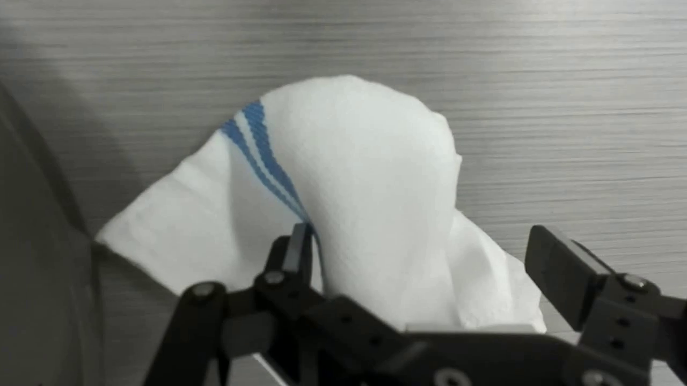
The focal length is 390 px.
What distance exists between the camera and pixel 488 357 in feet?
0.291

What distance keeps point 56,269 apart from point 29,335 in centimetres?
3.7

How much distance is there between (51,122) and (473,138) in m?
0.184

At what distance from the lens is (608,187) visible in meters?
0.196

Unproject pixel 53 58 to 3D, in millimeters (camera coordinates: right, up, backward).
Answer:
(-117, 55, -160)

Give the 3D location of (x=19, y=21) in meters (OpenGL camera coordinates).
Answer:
(-0.128, 0.068, -0.156)

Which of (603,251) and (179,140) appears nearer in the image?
(179,140)

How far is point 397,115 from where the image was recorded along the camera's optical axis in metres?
0.147

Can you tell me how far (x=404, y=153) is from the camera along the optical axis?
14.6 centimetres

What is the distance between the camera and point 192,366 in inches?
3.18

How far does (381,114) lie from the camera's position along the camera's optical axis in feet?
0.474

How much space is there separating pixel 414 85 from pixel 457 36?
27 millimetres

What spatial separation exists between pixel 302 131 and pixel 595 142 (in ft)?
0.474

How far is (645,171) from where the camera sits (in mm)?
196

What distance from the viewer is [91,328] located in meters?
0.189

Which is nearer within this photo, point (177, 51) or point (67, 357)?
point (177, 51)

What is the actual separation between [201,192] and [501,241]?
0.145 meters

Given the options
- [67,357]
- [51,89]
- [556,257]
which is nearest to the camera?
[556,257]

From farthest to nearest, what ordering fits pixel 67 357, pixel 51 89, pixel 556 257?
pixel 67 357 → pixel 51 89 → pixel 556 257

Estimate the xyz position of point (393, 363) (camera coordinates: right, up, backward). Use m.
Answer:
(0.010, -0.033, -0.077)

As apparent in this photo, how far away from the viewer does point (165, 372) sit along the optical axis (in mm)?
79

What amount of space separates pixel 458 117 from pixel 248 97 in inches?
3.71

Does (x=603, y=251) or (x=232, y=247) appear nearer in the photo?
(x=232, y=247)
